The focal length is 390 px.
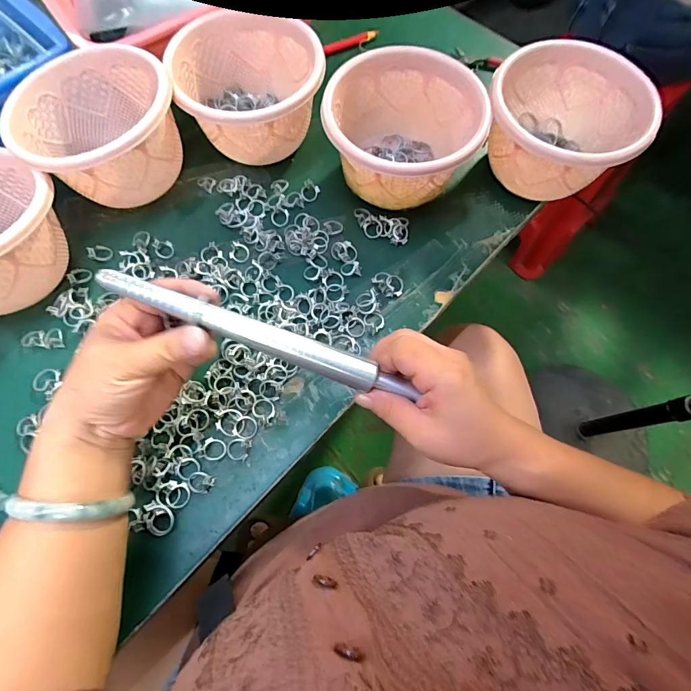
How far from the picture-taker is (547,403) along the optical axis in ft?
3.636

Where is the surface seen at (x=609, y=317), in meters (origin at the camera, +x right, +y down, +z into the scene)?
(0.802, -0.085, 1.186)

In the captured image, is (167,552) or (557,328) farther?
(557,328)

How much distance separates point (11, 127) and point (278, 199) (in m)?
0.240

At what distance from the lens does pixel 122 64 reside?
14.98 inches

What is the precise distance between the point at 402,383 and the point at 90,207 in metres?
0.385

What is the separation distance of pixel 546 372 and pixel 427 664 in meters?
1.117

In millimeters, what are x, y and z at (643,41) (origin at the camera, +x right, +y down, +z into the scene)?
(555, -566, 727)

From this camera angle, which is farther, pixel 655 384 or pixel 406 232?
pixel 655 384

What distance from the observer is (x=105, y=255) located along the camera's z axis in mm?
396

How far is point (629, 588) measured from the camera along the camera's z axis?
17.2cm

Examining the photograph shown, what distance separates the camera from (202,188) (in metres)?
0.421

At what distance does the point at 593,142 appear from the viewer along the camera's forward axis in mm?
417

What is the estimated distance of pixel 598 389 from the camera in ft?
3.507

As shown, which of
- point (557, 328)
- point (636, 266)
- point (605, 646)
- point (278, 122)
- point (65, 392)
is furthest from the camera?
point (636, 266)

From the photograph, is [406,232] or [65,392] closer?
[65,392]

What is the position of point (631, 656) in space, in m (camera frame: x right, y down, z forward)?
(0.108, 0.117, 0.147)

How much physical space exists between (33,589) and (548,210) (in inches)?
50.01

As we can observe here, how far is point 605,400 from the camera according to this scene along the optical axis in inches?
41.09

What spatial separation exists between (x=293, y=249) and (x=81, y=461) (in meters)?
0.253

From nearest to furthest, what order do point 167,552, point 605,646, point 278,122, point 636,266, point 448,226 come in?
point 605,646, point 167,552, point 278,122, point 448,226, point 636,266

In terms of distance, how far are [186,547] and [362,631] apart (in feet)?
0.647

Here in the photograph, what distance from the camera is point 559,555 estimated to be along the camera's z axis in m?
0.193
